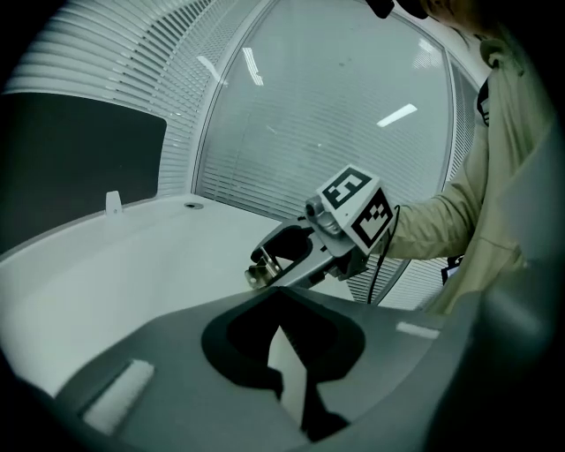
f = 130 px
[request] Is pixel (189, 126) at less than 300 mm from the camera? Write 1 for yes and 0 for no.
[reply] 0
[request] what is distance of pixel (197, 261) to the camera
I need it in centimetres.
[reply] 20.8
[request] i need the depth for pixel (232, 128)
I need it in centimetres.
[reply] 44.9
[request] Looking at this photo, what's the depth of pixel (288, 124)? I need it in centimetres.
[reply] 43.5
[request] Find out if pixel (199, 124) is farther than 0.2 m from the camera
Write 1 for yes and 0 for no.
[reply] 1
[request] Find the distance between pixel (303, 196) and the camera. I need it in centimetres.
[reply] 52.3
